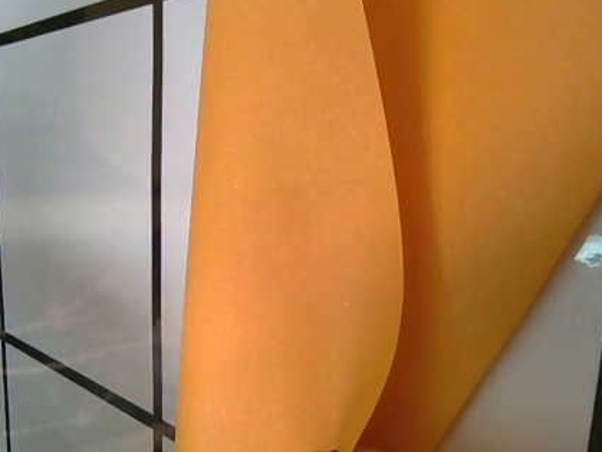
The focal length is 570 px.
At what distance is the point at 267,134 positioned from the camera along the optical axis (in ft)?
0.309

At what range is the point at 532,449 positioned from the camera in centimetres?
7.4

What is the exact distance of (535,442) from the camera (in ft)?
0.240

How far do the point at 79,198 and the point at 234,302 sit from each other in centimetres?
7.9

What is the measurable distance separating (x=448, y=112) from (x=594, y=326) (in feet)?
0.109

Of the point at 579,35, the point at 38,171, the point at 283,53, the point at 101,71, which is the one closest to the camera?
the point at 579,35

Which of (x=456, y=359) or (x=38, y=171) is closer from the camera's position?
(x=456, y=359)

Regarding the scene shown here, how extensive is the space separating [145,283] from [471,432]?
87 millimetres

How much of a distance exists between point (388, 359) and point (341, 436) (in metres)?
0.017

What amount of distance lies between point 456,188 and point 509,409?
32mm

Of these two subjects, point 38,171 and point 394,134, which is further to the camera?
point 38,171

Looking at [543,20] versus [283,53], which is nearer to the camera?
[543,20]

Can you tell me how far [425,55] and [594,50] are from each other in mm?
21

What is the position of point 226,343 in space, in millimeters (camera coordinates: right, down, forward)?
(-14, 22, 103)

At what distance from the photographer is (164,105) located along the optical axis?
13.0 centimetres

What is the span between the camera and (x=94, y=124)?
0.152 meters

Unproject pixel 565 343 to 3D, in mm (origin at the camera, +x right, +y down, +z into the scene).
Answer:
(34, 15, 70)

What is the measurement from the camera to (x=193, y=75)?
122 millimetres

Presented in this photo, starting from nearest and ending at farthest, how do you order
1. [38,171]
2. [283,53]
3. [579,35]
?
[579,35], [283,53], [38,171]

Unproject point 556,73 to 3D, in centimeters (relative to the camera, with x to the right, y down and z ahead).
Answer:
(3.1, -1.8, 6.8)

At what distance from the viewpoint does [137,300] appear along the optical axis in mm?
142

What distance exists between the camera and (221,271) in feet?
0.336

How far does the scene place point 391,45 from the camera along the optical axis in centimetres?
8.1
